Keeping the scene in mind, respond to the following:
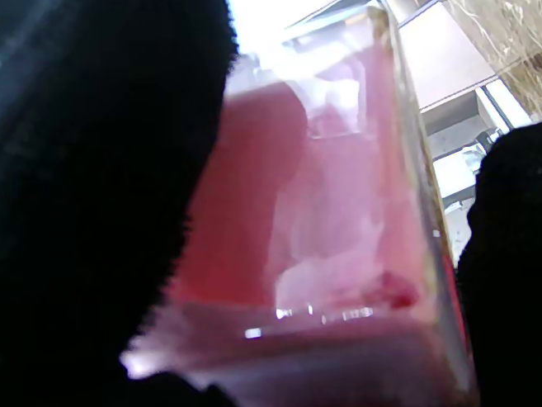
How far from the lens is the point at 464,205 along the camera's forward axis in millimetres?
652

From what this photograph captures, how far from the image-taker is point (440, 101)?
75.4 centimetres

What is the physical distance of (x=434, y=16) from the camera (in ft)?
2.708

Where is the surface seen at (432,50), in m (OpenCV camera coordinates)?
(0.300, -0.282, 0.801)

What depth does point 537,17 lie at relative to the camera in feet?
1.257

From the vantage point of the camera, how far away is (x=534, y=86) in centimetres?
47.3

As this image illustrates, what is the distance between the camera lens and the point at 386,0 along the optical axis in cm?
91.5

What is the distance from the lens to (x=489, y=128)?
696mm

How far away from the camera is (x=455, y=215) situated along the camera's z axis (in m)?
0.654

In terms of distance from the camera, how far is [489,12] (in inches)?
19.78
